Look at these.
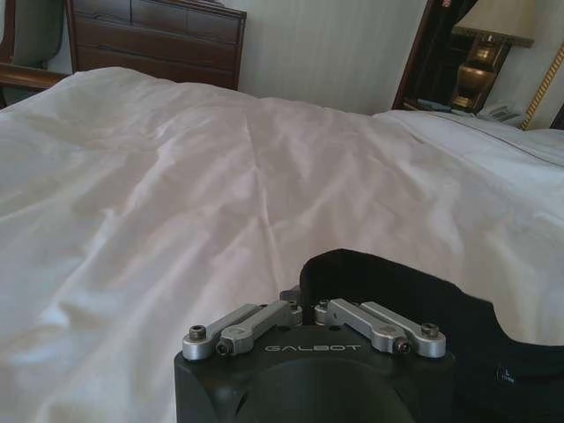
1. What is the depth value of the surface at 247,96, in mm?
1224 millimetres.
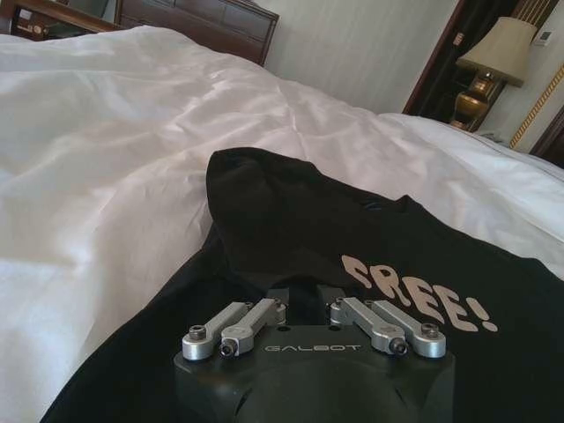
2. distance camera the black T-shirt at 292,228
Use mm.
315 millimetres.
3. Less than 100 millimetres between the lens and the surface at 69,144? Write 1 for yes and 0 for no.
0
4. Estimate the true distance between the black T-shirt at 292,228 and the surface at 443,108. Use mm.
3620 millimetres.
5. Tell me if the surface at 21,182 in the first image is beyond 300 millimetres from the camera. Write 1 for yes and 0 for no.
1
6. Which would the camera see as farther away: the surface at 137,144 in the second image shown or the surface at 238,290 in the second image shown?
The surface at 137,144 in the second image shown.
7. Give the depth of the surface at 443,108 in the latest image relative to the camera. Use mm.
3399 millimetres.
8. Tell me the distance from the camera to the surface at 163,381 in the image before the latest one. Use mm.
265 millimetres.
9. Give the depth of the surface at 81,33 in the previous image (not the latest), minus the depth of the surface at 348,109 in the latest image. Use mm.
1038 millimetres.
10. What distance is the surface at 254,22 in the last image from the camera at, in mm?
2654 millimetres.
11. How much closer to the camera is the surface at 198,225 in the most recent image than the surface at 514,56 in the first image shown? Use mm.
1786 millimetres.
